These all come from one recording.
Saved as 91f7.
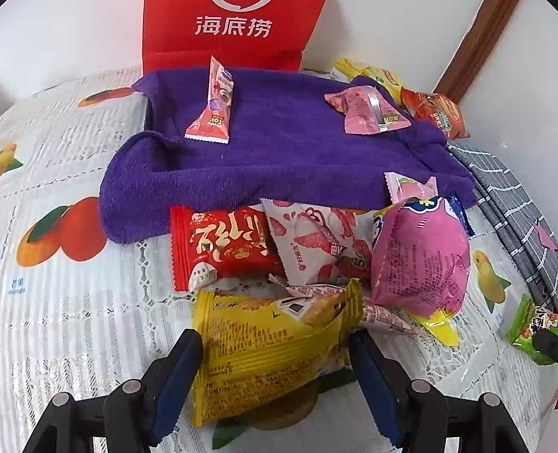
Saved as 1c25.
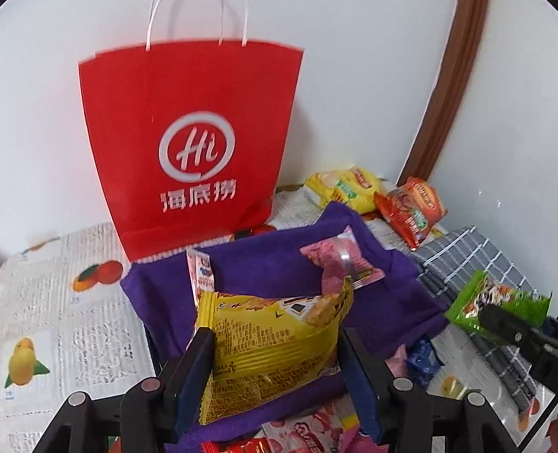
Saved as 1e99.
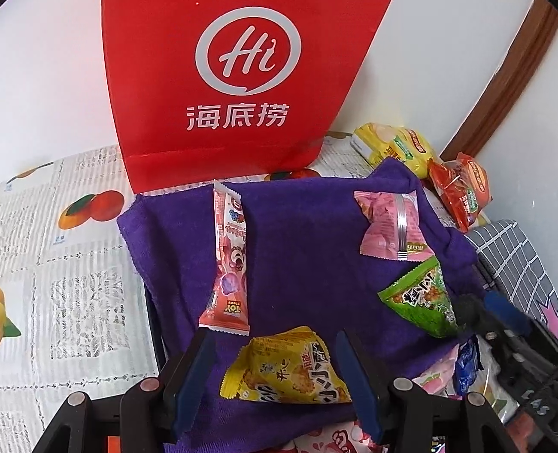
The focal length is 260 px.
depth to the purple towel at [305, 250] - 25.0 centimeters.
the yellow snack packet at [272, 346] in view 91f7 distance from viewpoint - 9.3 centimeters.
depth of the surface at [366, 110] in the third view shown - 41.8 centimeters.
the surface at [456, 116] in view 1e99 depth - 48.2 centimeters.
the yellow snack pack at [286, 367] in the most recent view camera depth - 13.6 centimeters.
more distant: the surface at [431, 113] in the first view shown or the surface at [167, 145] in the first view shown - The surface at [431, 113] in the first view shown.
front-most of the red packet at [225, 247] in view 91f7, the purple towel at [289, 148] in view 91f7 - The red packet.
